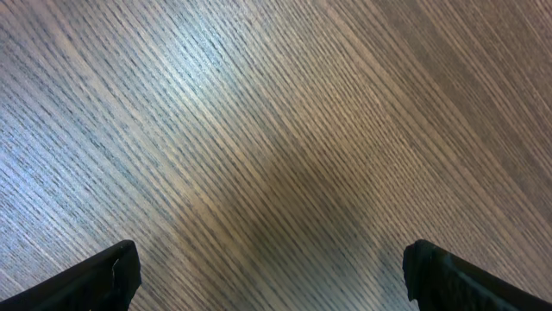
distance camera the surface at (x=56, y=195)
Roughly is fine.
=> 4 inches
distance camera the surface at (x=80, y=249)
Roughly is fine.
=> 5 inches
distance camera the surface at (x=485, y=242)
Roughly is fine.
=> 5 inches
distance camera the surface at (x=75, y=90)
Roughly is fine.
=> 4 inches
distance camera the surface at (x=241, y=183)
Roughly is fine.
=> 5 inches
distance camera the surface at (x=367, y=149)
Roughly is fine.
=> 5 inches
